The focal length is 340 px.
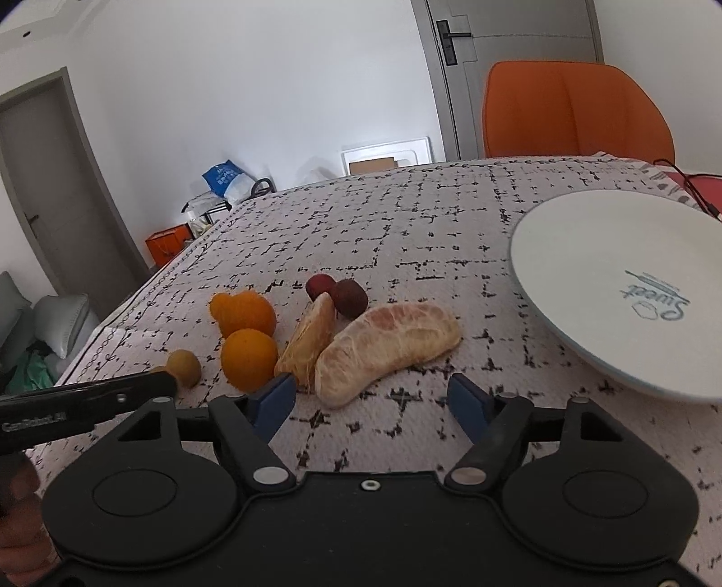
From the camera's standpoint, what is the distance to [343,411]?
17.1cm

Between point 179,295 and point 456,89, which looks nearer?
point 179,295

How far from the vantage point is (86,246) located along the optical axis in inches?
72.38

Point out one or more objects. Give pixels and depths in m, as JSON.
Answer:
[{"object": "pomelo segment", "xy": [388, 346], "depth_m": 0.184}]

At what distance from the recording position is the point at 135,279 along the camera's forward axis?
232.6 cm

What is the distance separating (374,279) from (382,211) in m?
0.122

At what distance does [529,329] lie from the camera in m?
0.181

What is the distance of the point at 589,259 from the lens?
202 millimetres

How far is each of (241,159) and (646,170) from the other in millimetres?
2022

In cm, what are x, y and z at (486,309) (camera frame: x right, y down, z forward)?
(7.3, 0.7, 20.3)

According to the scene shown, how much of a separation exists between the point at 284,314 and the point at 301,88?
1688mm

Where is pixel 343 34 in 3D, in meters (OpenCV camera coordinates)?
(-0.133, -1.289, 1.268)

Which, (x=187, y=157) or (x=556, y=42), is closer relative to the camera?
(x=556, y=42)

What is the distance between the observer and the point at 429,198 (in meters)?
0.359

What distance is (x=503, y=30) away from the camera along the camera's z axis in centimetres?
108.7

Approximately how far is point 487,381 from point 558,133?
67.1cm

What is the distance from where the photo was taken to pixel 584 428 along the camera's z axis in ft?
0.238

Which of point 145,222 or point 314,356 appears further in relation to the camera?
point 145,222
